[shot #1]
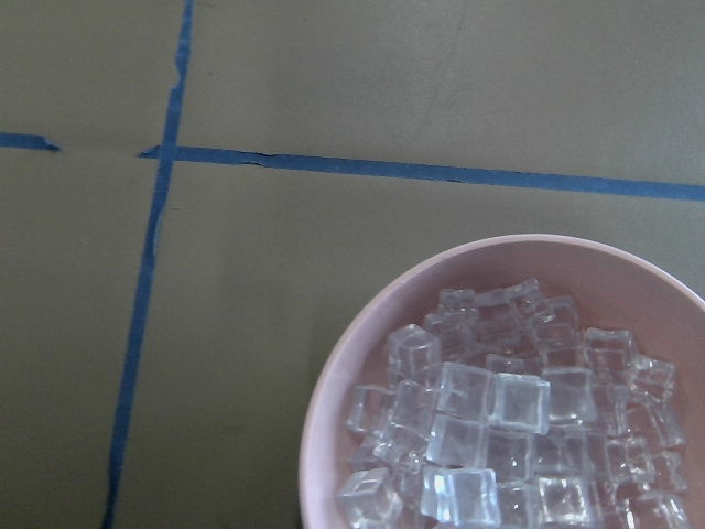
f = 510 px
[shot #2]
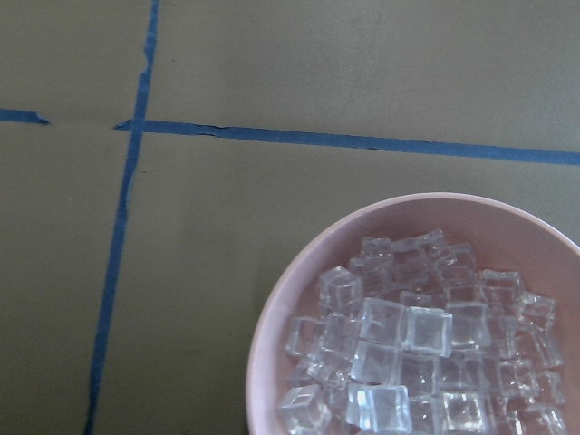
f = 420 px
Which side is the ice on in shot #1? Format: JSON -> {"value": "right"}
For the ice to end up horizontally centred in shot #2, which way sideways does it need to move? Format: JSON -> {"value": "left"}
